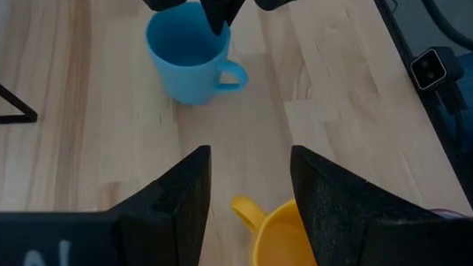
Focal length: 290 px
In a camera frame with z pointing forward, is the z-offset from the yellow handle at 250,213 to the blue mug at 189,50 positive or negative?
positive

Does nudging the blue mug at 189,50 on its right side, as the camera sees it, move it closer or farther, relative to the cup at 281,250?
farther

Suppose the yellow handle at 250,213 were placed in the blue mug at 189,50's spot. Would it appear larger in the camera image than it does now?
no

In the camera image, with column numbers increasing leftward, does the blue mug at 189,50 have a larger or smaller column number than the gripper?
larger

Seen from the wrist camera, if the arm fetches the cup at 281,250 and brings it back to the gripper's starting point, is the trip back a move to the left?
yes

Ranked by vertical place in the image, with rank 1 nearest the top edge, which of the cup at 281,250 or the blue mug at 189,50 has the lower-numbered rank?
the blue mug

